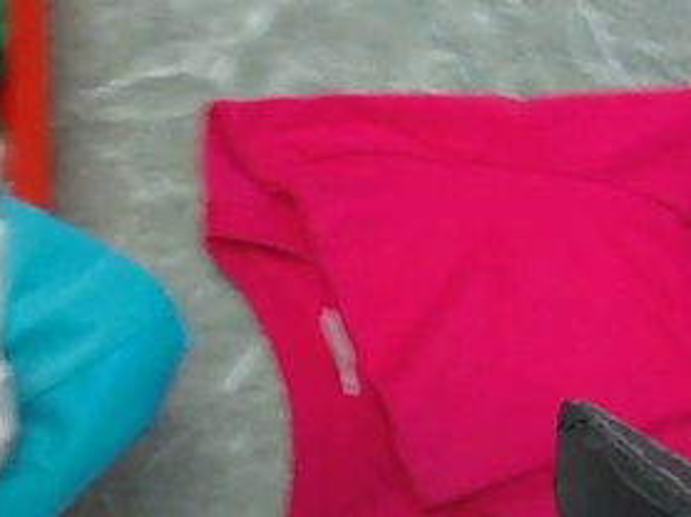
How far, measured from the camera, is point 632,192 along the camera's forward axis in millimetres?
517

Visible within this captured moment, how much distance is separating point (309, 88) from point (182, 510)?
23.9 cm

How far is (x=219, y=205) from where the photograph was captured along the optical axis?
0.462 m

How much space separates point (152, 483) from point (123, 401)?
10.6 centimetres

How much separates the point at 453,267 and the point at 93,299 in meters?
0.204

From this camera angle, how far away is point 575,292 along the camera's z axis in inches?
18.77

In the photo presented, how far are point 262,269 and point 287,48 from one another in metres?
0.146

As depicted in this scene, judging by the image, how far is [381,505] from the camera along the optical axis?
0.398m

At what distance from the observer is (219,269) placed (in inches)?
17.66

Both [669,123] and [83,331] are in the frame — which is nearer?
[83,331]

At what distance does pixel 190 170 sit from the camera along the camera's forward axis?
479mm

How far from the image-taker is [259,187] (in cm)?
47.2

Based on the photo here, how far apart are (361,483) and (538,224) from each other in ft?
0.553

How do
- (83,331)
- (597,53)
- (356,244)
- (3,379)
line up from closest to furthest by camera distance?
(3,379) → (83,331) → (356,244) → (597,53)

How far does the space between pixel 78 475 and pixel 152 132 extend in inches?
9.29

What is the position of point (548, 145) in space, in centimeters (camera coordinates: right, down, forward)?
(10.8, -6.0, 52.7)

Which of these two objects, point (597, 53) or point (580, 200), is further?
point (597, 53)

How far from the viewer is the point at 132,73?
1.656 feet

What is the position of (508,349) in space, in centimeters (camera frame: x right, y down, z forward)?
(7.5, 4.2, 45.0)

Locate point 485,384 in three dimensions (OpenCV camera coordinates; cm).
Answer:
(6.3, 5.7, 43.8)

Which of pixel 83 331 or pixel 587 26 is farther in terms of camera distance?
pixel 587 26

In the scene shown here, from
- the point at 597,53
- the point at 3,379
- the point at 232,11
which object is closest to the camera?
the point at 3,379

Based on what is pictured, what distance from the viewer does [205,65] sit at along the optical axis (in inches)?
20.33
